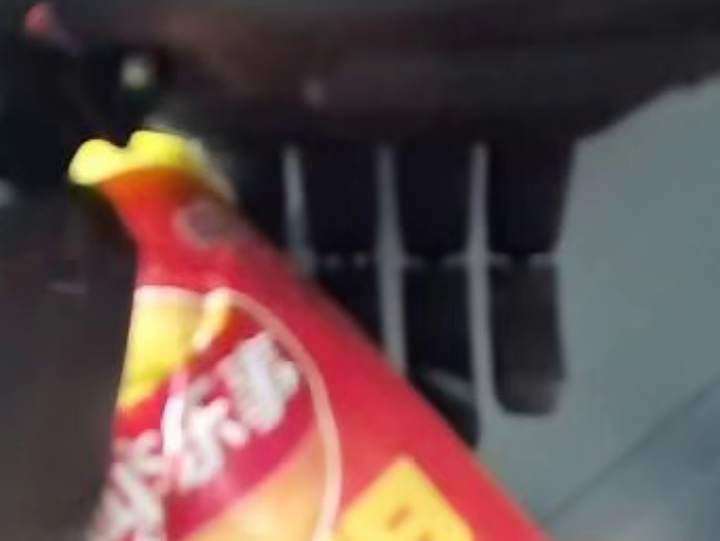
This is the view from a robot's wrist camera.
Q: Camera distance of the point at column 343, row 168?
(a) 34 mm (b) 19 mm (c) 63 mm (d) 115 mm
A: d
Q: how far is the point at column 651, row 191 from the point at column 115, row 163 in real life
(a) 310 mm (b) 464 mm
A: a
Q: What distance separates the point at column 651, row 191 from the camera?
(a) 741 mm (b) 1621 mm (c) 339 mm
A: c
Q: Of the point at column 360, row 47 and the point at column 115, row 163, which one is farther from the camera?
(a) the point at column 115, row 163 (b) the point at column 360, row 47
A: a
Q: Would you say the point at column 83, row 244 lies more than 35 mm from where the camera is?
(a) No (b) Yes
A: b
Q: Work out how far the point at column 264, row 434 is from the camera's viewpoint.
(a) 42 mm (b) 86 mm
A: b
